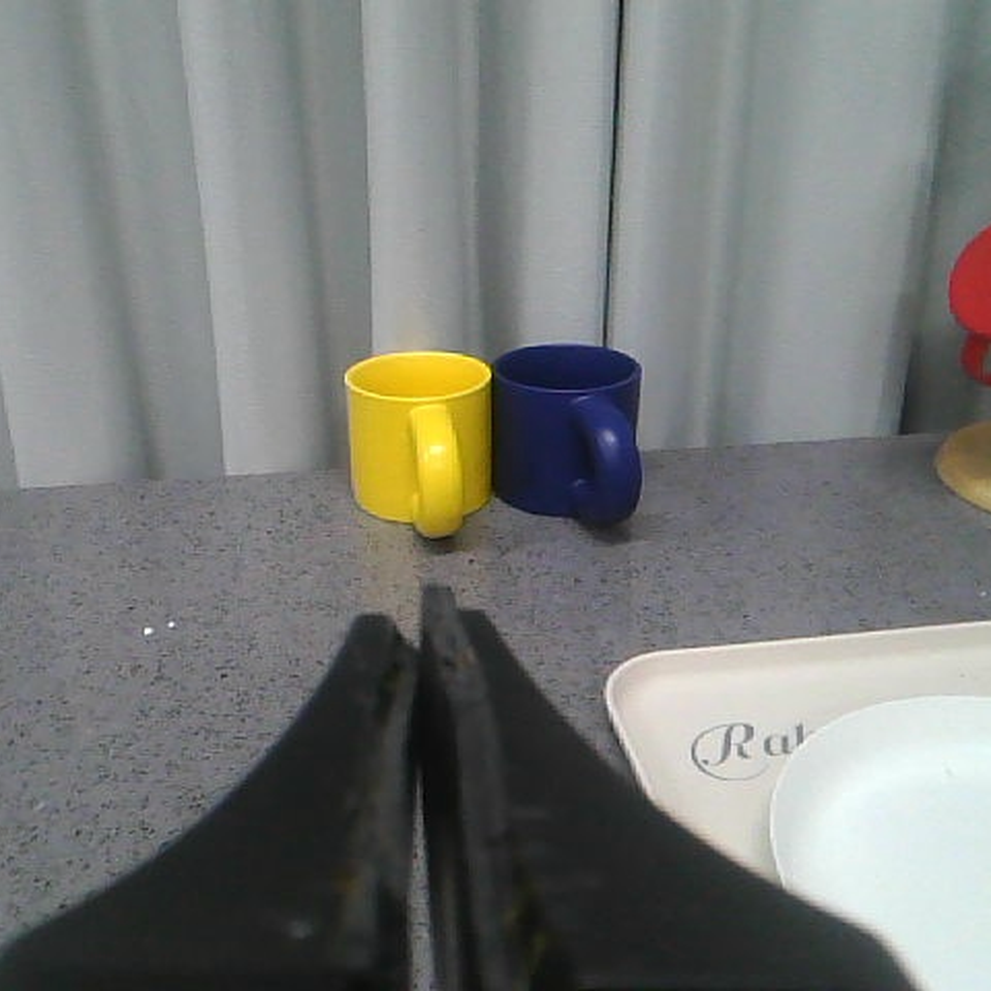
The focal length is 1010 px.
The physical width of the yellow mug comes out to 83 mm.
The direct distance between the tray @ (709,721) and the yellow mug @ (420,403) works out to 234 mm.
As far as I can tell, the yellow mug is 569 mm from the camera.
